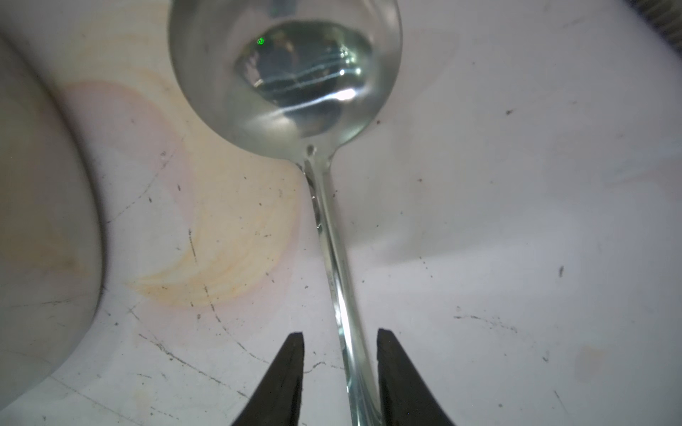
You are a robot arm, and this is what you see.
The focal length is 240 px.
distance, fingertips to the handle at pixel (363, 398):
72 millimetres.
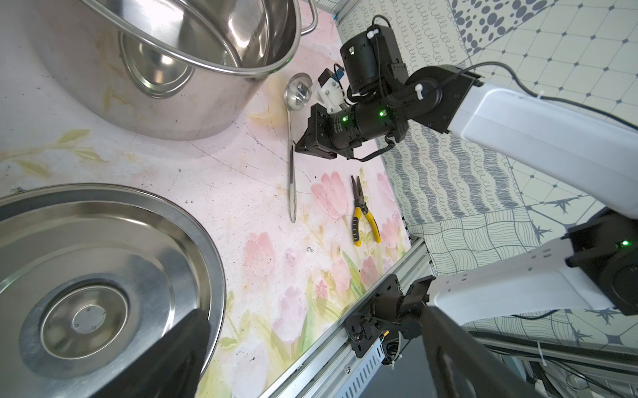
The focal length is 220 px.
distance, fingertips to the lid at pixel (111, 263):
263 millimetres.
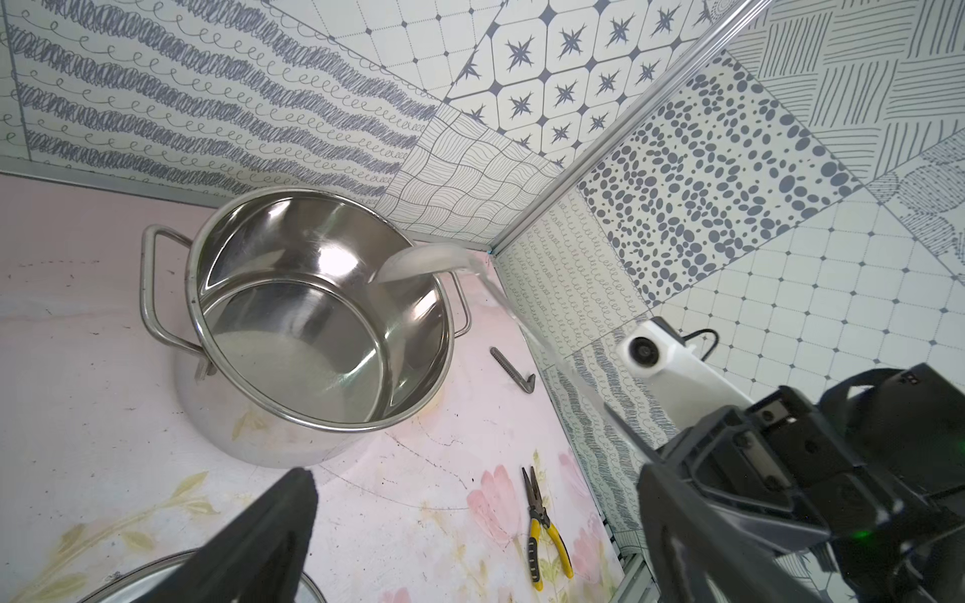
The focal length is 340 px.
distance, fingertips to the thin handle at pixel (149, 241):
299 millimetres.
